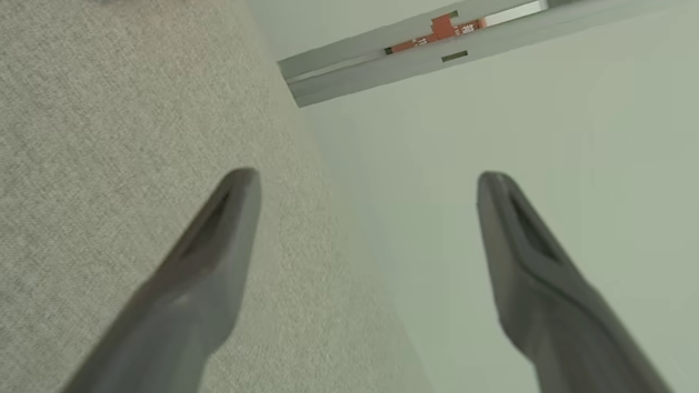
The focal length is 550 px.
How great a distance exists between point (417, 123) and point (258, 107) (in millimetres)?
455

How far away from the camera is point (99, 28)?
231 mm

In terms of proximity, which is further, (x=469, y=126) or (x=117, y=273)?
(x=469, y=126)

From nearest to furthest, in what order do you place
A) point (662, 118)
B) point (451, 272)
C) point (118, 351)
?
point (118, 351) < point (662, 118) < point (451, 272)

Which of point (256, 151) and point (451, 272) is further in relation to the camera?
point (451, 272)

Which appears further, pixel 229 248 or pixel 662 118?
pixel 662 118

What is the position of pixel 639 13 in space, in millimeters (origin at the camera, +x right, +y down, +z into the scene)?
(369, -233, 668)

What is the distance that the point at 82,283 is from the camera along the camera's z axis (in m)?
0.199

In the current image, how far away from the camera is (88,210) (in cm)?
20.7

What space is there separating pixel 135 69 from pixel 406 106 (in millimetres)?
560

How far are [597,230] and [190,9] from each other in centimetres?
77.1

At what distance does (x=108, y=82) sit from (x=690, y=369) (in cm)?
119.4

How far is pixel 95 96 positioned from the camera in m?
0.221

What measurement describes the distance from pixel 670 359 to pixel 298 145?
3.148 ft

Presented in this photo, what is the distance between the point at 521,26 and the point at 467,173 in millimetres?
236

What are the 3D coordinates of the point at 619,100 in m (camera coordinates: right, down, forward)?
(0.374, -0.134, 0.740)

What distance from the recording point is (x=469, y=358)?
1.096 m

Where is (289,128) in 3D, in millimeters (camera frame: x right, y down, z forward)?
(-47, -54, 418)

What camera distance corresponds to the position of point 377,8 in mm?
698

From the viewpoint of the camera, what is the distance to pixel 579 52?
0.704 m

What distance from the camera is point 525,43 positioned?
0.705m

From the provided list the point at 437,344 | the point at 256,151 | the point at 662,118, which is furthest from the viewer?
the point at 437,344

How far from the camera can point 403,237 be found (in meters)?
0.922
